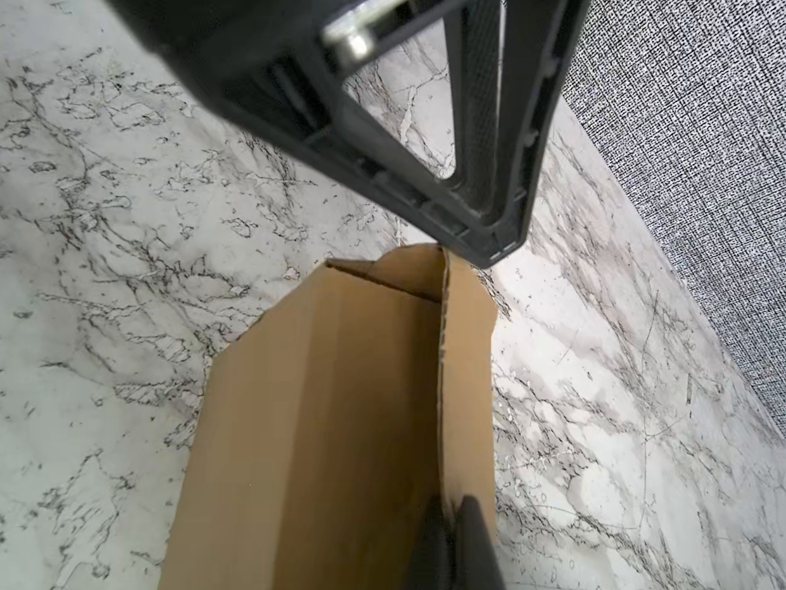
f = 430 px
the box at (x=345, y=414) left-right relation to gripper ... Left.
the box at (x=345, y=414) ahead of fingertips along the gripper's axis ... 2 cm.
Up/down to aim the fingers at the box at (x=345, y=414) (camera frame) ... Up.
